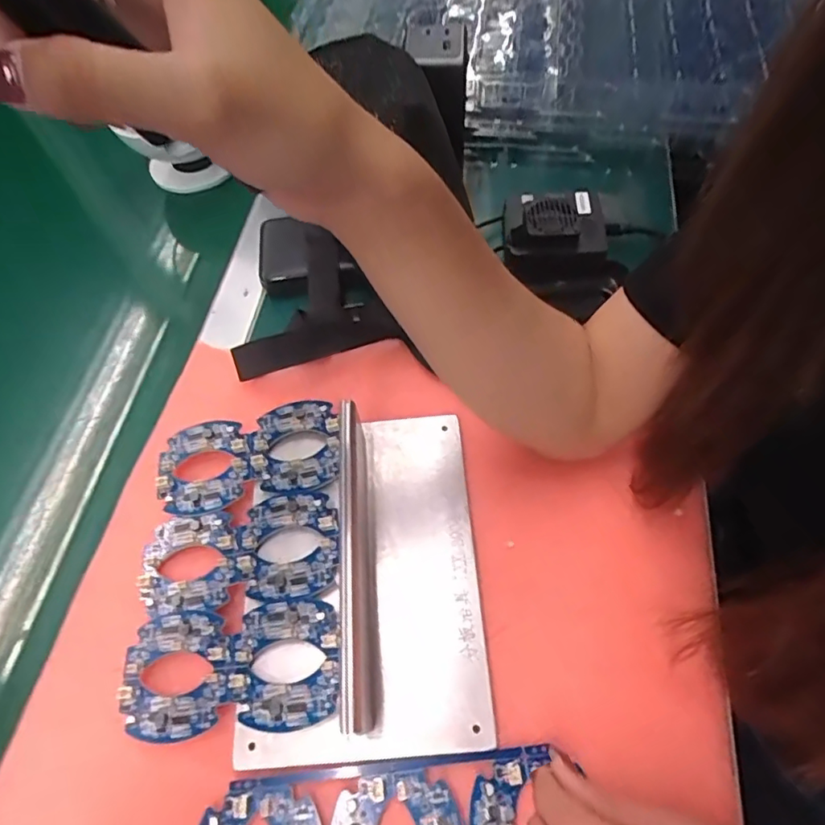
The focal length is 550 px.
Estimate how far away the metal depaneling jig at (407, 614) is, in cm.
32.2
